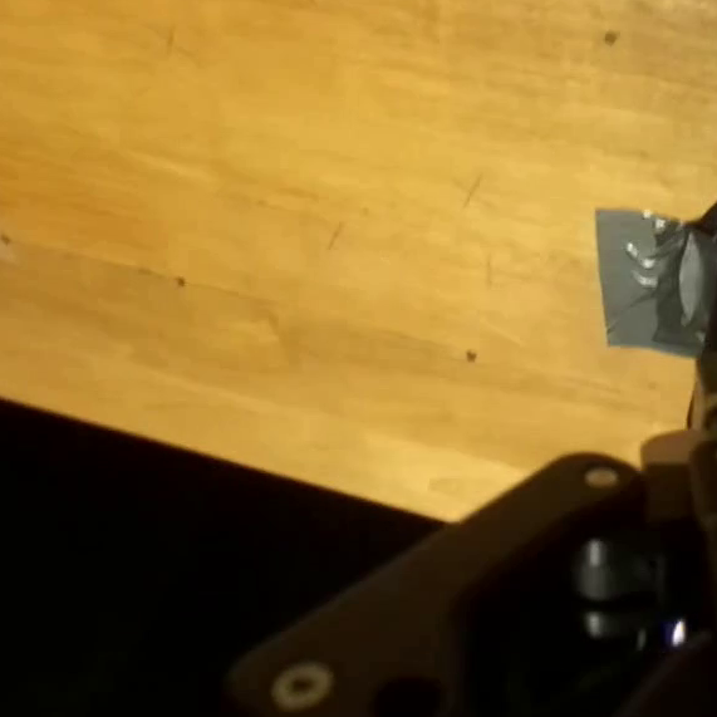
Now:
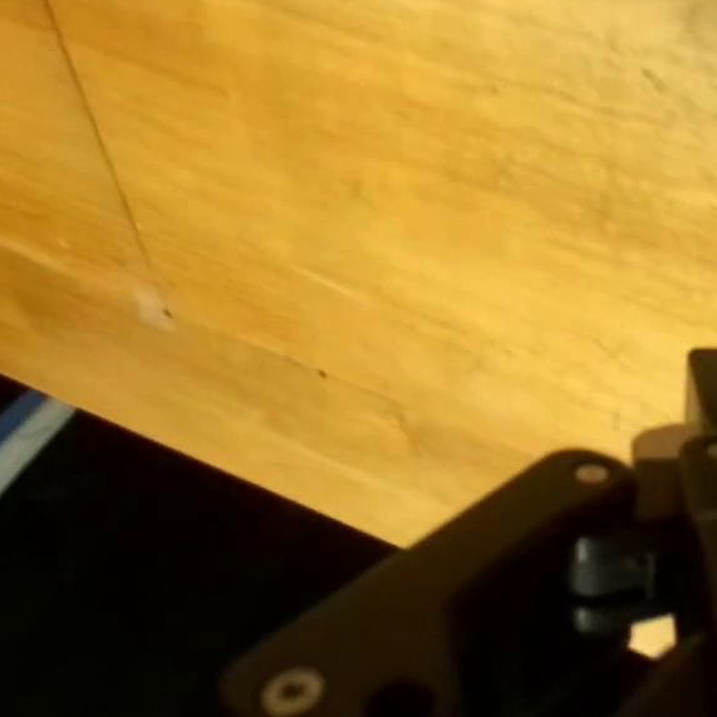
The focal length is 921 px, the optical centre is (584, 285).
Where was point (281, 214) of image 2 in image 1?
[99, 86]
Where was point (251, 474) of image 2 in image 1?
[137, 426]
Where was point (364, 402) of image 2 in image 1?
[233, 309]
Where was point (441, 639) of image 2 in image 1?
on the gripper
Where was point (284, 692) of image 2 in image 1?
on the gripper
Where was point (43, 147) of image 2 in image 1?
out of view
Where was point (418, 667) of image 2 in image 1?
on the gripper
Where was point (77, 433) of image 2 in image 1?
out of view
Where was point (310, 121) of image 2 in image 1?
out of view
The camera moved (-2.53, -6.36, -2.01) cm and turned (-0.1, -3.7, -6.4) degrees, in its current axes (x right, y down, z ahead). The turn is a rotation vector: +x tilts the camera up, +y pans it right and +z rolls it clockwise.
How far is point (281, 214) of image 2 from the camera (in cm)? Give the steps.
Same point in image 1: (99, 86)
Lens distortion: small
With the camera's turn undone = (99, 86) rotated by (0.1, 3.7, 6.4) degrees = (196, 42)
Disparity in y = 42 - 214 = -172 px
Pixels from centre = 42 - 285 = -243 px
Depth = (focal length * move down - pixels from centre * move ahead) / disparity = (921 * (-6.36) - (-243) * (-2.01)) / (-172) = (-5857.56 - 488.43) / (-172) = -6345.99 / (-172) = 36.9 cm
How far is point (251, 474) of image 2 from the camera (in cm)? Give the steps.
Same point in image 1: (137, 426)
Lens distortion: small
With the camera's turn undone = (137, 426) rotated by (0.1, 3.7, 6.4) degrees = (196, 374)
Disparity in y = 374 - 474 = -100 px
Pixels from centre = 374 - 285 = 89 px
Depth = (focal length * move down - pixels from centre * move ahead) / disparity = (921 * (-6.36) - 89 * (-2.01)) / (-100) = (-5857.56 - (-178.89)) / (-100) = -5678.67 / (-100) = 56.8 cm
